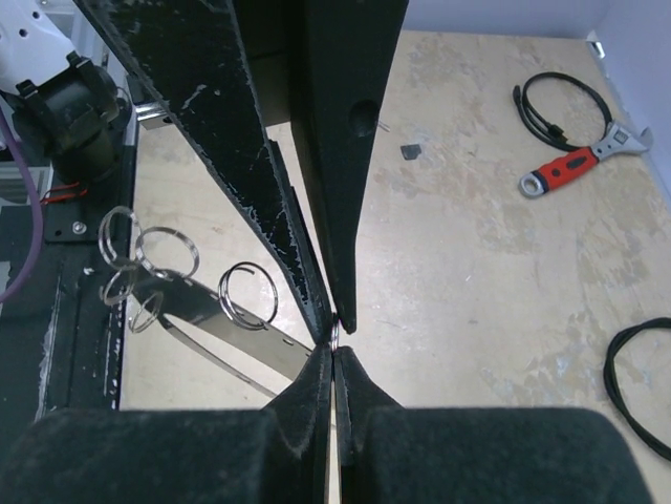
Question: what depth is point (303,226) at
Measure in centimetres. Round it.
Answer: 13 cm

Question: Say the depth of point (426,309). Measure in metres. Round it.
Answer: 0.51 m

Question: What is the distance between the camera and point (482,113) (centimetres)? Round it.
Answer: 66 cm

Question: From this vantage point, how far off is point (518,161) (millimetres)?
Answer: 628 mm

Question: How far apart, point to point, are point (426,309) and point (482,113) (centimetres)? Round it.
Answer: 32 cm

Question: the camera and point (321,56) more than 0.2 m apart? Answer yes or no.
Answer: No

